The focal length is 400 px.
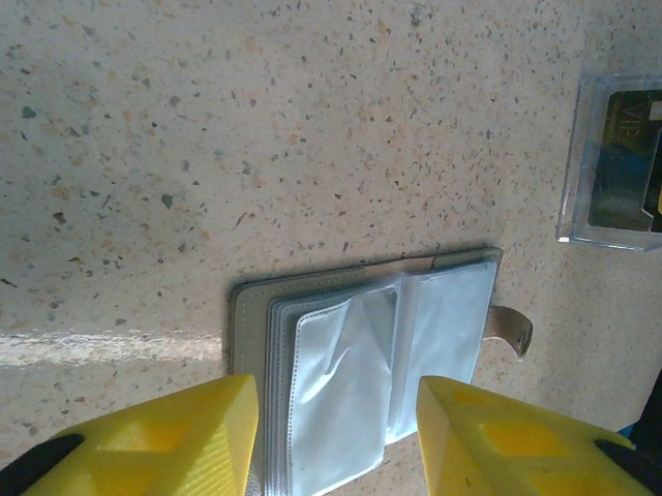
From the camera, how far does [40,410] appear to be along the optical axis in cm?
11.7

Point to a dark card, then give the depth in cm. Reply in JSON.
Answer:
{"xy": [631, 155], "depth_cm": 24.1}

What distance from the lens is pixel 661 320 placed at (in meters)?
0.505

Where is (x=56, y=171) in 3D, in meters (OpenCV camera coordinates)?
(-0.071, -0.020, 0.103)

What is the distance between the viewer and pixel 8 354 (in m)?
0.109

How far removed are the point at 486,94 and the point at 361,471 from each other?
19.0 centimetres

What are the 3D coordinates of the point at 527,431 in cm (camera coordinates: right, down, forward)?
(3.3, 3.1, 6.8)

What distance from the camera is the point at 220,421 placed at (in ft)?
0.223

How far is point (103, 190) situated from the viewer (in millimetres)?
111

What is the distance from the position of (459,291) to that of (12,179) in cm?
18.2

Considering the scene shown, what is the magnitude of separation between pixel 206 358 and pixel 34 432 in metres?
0.052

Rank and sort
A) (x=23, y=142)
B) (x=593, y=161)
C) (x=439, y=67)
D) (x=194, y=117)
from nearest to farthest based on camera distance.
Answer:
(x=23, y=142)
(x=194, y=117)
(x=439, y=67)
(x=593, y=161)

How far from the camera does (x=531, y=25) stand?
196 millimetres

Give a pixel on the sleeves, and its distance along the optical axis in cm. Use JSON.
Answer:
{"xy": [336, 413], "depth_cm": 17.0}

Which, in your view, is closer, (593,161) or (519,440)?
(519,440)

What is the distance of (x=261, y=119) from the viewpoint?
0.131m

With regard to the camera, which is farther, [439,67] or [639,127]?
[639,127]

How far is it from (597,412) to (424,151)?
0.448 metres

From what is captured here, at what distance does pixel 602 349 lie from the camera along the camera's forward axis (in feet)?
1.315
